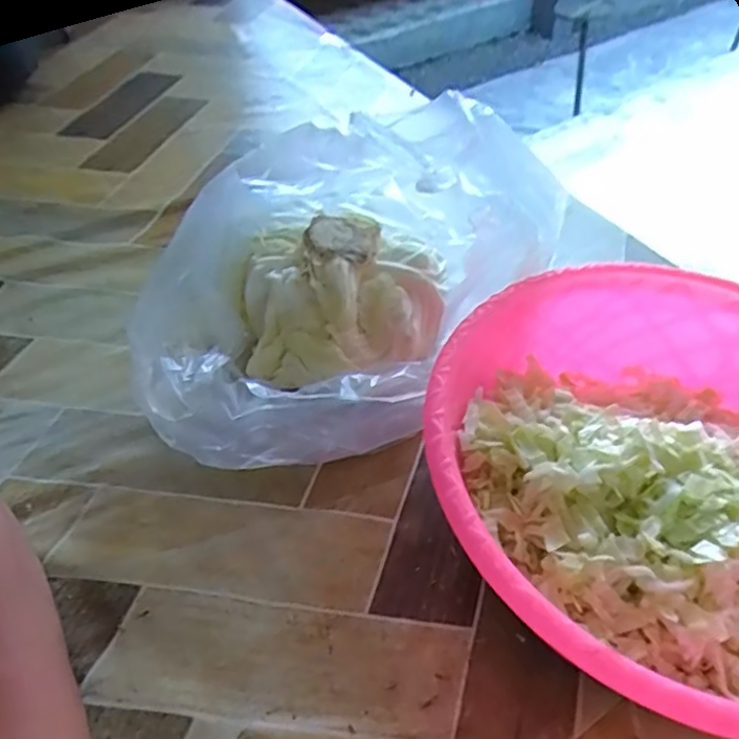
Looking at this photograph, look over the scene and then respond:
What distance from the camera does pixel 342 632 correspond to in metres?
0.317

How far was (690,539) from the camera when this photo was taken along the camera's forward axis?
11.45 inches

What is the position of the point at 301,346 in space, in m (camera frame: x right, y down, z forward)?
(-0.037, -0.012, 0.360)

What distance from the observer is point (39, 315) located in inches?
17.48

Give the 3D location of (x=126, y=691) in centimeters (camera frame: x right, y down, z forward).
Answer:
(-10.7, 14.2, 29.0)

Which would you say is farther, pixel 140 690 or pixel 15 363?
pixel 15 363

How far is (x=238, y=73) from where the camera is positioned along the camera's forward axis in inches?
26.94

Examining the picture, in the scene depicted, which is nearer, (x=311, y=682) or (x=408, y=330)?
(x=311, y=682)

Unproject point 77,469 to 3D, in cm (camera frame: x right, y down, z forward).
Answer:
(-16.2, 5.6, 36.6)

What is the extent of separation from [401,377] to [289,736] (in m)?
0.174

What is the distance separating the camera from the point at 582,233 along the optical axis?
0.541 metres

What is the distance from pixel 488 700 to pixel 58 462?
259 mm

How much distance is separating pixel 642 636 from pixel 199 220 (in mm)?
304

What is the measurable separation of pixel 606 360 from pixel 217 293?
0.788 feet

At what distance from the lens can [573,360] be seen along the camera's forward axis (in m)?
0.401

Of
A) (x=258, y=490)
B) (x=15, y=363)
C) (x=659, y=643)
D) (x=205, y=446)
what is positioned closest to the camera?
(x=659, y=643)

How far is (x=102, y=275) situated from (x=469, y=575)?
0.328m

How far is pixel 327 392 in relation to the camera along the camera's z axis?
33.2cm

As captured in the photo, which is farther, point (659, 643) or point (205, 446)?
point (205, 446)

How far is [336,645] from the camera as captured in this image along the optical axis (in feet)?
1.027

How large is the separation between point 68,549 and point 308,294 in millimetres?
181

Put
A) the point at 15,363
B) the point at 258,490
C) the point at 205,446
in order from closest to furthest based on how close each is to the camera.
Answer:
the point at 205,446 → the point at 258,490 → the point at 15,363

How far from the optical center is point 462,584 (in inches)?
13.15
